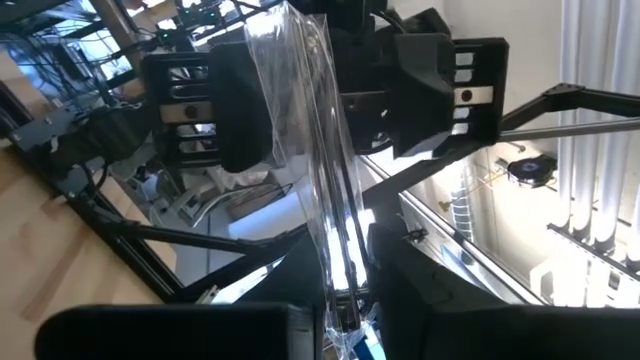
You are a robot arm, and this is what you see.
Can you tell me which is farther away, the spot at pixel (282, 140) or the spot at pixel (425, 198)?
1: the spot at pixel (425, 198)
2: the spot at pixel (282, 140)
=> 1
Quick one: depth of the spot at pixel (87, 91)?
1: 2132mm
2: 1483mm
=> 1
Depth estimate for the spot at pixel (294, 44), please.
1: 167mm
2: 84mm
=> 2
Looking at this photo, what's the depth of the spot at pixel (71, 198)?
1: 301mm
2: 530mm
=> 2
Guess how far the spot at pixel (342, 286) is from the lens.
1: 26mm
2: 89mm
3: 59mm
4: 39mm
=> 2
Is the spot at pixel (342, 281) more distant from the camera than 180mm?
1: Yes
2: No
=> 2
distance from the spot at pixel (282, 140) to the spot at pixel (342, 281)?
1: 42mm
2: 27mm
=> 1
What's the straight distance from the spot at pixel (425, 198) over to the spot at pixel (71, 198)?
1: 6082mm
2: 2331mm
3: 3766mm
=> 3
